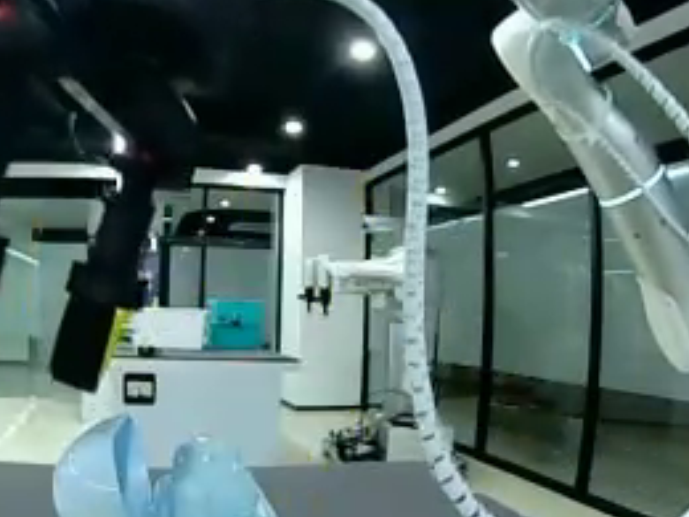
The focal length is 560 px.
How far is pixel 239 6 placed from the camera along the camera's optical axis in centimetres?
16.5

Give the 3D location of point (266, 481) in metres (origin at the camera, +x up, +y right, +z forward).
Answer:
(-0.291, -0.097, 0.686)

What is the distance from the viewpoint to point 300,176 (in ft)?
16.122

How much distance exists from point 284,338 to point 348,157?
171.2cm

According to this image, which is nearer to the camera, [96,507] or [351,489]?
[96,507]

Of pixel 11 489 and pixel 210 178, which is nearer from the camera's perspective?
pixel 11 489

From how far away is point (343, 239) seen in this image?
16.262 ft

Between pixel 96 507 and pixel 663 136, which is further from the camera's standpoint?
pixel 663 136

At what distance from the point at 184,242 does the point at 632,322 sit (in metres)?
3.464

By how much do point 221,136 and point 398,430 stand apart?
2777 mm

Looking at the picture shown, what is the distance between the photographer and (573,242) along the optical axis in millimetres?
3127

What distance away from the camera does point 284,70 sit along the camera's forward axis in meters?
3.524

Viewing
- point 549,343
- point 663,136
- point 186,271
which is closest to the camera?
point 663,136

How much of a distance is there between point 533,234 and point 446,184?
1000mm

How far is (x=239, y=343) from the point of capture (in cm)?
290.2

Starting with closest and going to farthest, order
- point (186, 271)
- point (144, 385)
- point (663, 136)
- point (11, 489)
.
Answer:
point (11, 489), point (144, 385), point (663, 136), point (186, 271)

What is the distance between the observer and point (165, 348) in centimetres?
261.6

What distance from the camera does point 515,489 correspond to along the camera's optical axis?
2.834 m

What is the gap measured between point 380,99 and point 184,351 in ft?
7.640

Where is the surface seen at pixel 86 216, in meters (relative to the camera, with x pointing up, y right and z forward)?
(0.402, -2.153, 4.353)

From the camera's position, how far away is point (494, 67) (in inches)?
134.61

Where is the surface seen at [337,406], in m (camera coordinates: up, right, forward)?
(-1.199, -0.038, 4.440)

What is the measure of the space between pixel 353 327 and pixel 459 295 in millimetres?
990
